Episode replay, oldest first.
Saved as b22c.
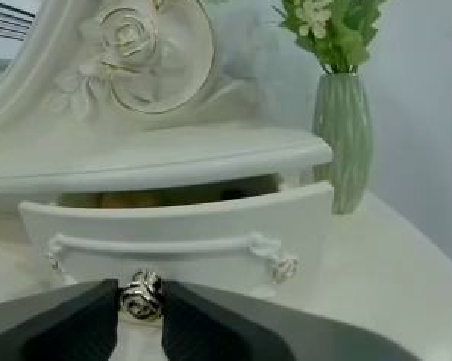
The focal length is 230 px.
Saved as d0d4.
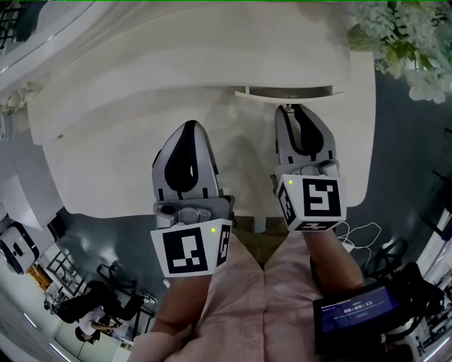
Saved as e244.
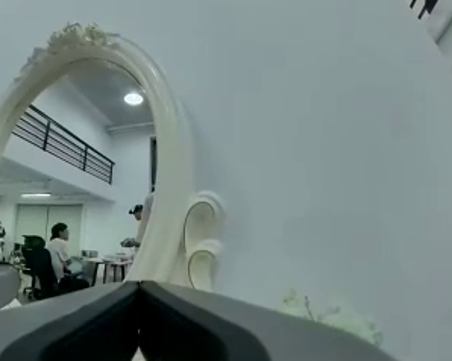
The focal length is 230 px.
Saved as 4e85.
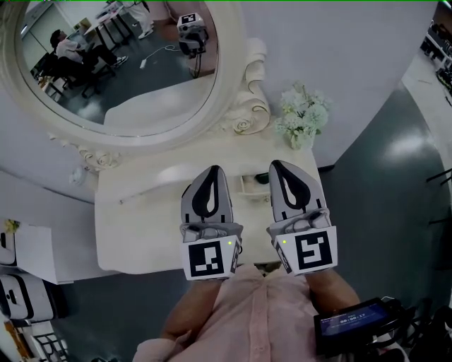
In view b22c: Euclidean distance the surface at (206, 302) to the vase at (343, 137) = 16.6 cm
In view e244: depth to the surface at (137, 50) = 36.6 cm
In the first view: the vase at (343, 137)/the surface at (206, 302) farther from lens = the vase at (343, 137)
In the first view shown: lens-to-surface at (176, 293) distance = 9.3 cm
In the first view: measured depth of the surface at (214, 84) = 21.1 cm
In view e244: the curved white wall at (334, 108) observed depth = 38.5 cm
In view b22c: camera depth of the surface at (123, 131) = 22.4 cm
